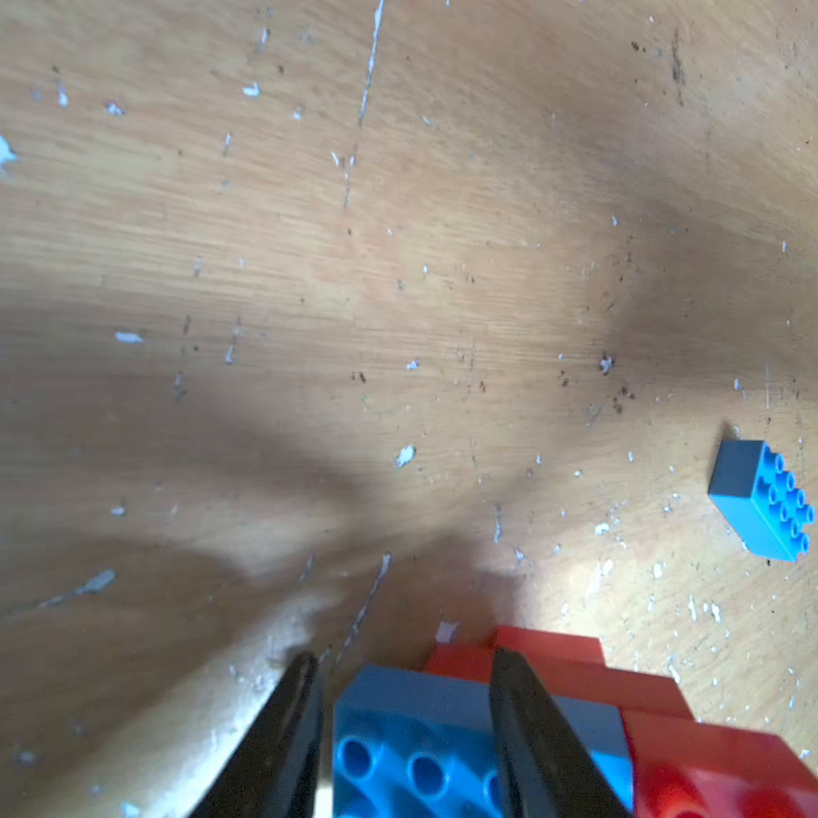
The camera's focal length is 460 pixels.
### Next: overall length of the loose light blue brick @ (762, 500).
About 7 cm

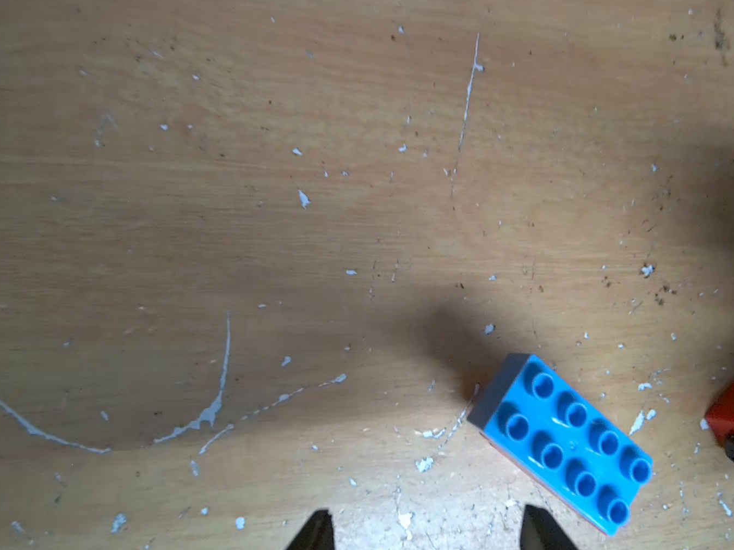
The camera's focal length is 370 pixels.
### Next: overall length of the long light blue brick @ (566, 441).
About 8 cm

